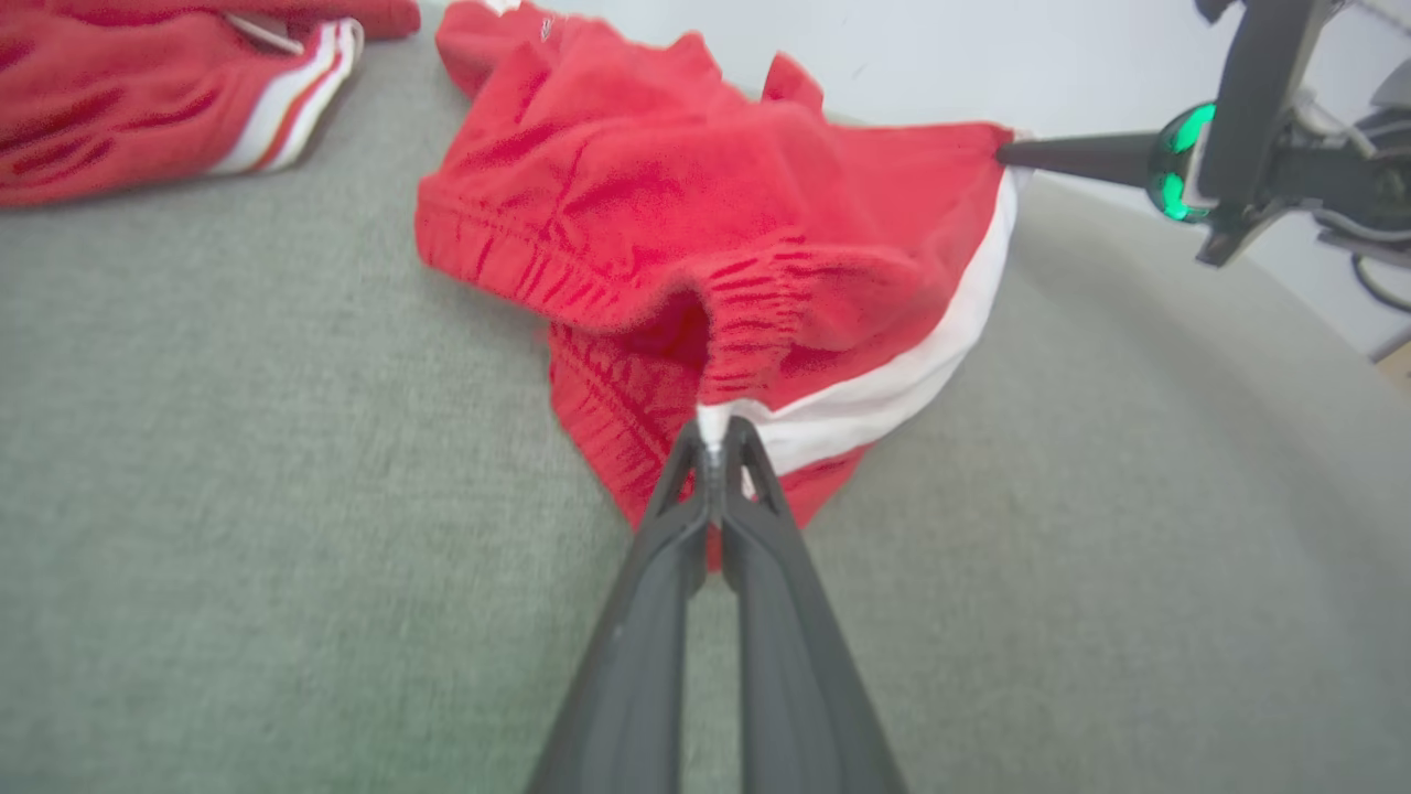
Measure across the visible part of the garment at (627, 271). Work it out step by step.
Actual size ≈ 18.8 cm
Endpoints: (417, 234), (978, 334)
Size in pixels = √((978 - 417)² + (334 - 234)²) = 570 px
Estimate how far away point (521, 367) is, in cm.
14.6
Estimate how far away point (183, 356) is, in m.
0.121
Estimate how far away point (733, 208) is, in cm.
14.0
